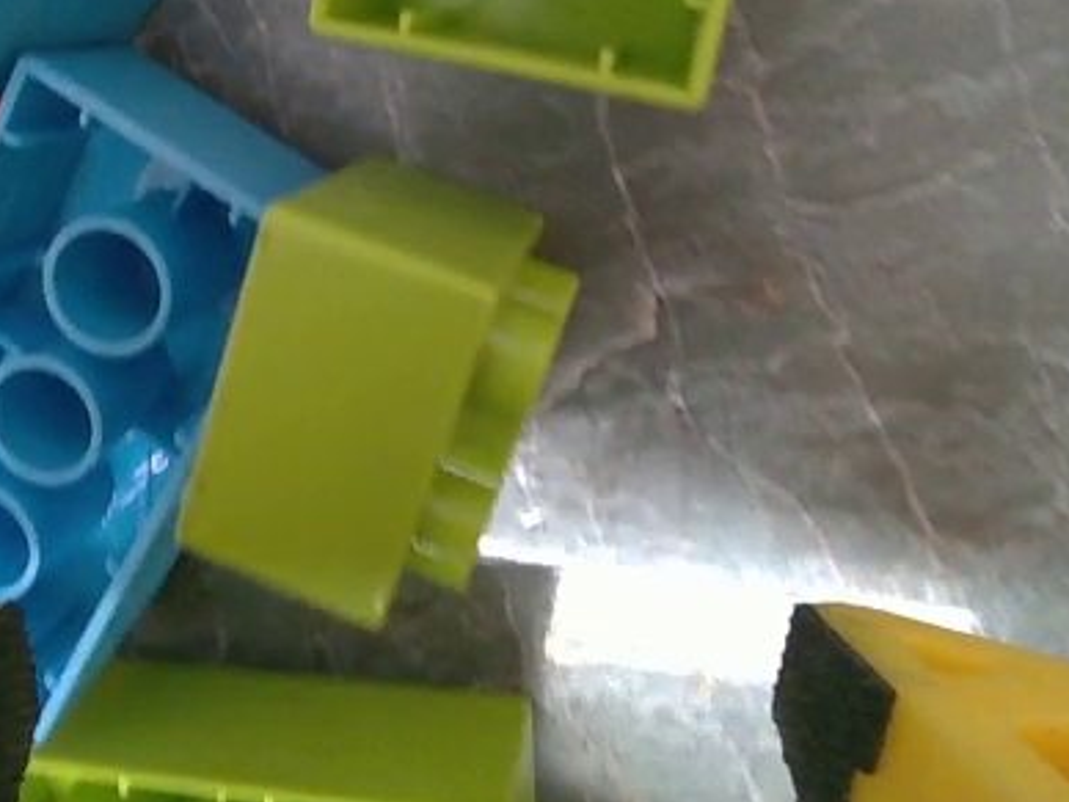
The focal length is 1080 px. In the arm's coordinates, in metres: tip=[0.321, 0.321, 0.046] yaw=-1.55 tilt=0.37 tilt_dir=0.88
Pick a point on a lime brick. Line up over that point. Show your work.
Lime brick: pixel (362, 381)
Going straight down, the gripper lands at: (473, 515)
Gap right in the image ≈ -0.002 m
Gap up in the image ≈ 0.026 m
Image right, in the arm's axes = (cos(yaw), sin(yaw)) = (cos(-1.55), sin(-1.55)) = (0.021, -1.000)
Image up, in the arm's axes = (-sin(yaw), cos(yaw)) = (1.000, 0.021)
Move = gap right × image right + gap up × image up = -0.002 × (0.021, -1.000) + 0.026 × (1.000, 0.021) = (0.026, 0.003) m
New position = tip + move = (0.321, 0.321) + (0.026, 0.003) = (0.347, 0.324) m
Distance to move = √(0.026² + 0.003²) = 0.026 m
Lined up already (within 0.02 m)? 0.026 ≥ 0.02, so no
